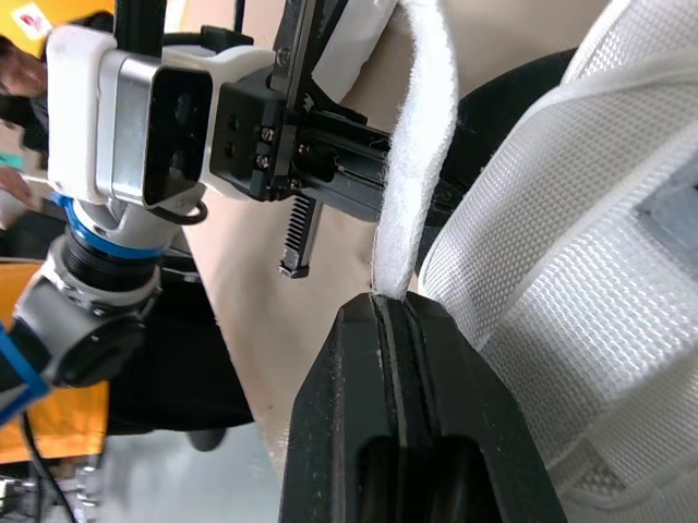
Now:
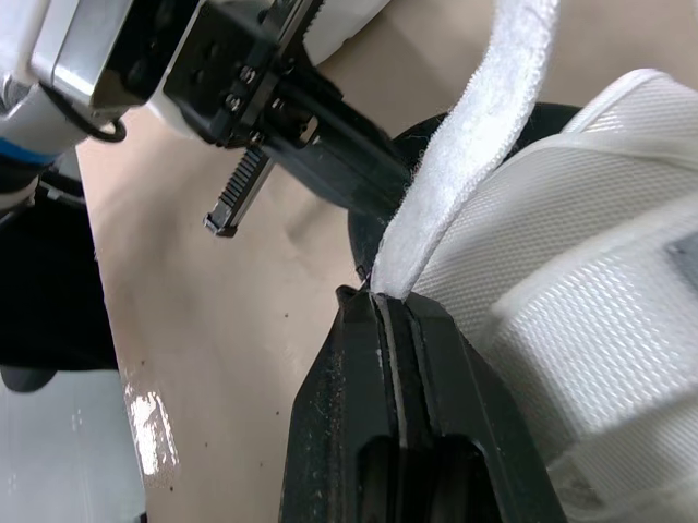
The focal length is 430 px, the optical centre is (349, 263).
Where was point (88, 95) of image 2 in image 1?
[140, 197]
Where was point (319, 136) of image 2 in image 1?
[340, 165]
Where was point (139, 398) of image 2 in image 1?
[273, 441]
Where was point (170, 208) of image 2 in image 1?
[262, 264]
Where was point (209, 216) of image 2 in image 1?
[282, 262]
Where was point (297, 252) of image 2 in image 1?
[370, 274]
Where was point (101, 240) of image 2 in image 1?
[219, 307]
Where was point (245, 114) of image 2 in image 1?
[277, 167]
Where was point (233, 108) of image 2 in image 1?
[264, 166]
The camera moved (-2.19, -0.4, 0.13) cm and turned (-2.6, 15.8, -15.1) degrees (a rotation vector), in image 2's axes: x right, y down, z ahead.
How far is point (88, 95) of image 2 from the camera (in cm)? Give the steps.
In image 1: (140, 197)
Lens distortion: small
Without the rotation = (140, 197) rotated by (2.6, -15.8, 15.1) degrees = (-2, 81)
Disparity in x = -2 - 88 = -90 px
Pixels from centre = -2 - 349 = -351 px
Depth = (focal length · move right - pixels from centre · move ahead) / disparity = (430 · (-2.19) - (-351) · 0.13) / (-90) = (-941.7 - (-45.63)) / (-90) = -896.07 / (-90) = 10.0 cm
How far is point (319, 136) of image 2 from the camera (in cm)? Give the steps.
In image 1: (340, 165)
Lens distortion: small
Without the rotation = (340, 165) rotated by (2.6, -15.8, 15.1) degrees = (249, 125)
Disparity in x = 249 - 319 = -70 px
Pixels from centre = 249 - 349 = -100 px
Depth = (focal length · move right - pixels from centre · move ahead) / disparity = (430 · (-2.19) - (-100) · 0.13) / (-70) = (-941.7 - (-13)) / (-70) = -928.7 / (-70) = 13.3 cm
